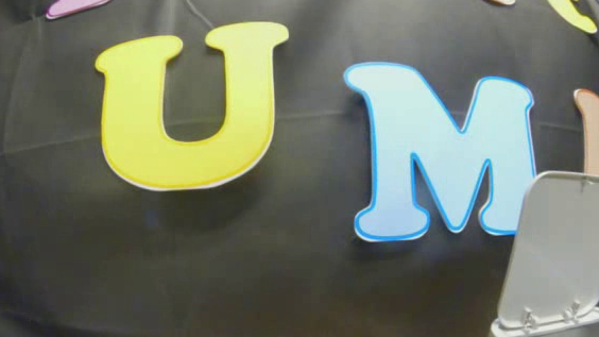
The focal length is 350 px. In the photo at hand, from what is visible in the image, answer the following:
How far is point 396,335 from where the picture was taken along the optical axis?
0.538 metres

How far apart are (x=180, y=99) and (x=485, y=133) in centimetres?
53.2

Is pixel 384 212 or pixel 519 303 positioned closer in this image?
pixel 519 303

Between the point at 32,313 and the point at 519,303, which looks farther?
the point at 32,313

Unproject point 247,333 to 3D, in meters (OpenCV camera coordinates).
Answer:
(-0.086, 0.319, 0.515)

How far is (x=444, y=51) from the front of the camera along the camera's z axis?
1.877 feet

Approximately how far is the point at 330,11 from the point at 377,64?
0.144 m

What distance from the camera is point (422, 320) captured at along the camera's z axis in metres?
0.542

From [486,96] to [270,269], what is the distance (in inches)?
21.03

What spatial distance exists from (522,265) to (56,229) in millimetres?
714

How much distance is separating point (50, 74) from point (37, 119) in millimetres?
106

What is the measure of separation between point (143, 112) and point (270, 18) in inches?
11.35

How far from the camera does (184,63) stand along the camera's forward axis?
0.547 metres

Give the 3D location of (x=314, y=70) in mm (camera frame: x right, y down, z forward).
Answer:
(29, -189, 554)

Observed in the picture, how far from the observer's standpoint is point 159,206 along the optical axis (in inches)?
20.25

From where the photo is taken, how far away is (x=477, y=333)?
54.8 centimetres

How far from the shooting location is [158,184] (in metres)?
0.509

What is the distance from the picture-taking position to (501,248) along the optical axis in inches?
21.78

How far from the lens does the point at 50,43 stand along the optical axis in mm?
523

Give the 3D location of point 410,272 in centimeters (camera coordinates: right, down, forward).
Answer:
(19.7, 19.4, 54.2)
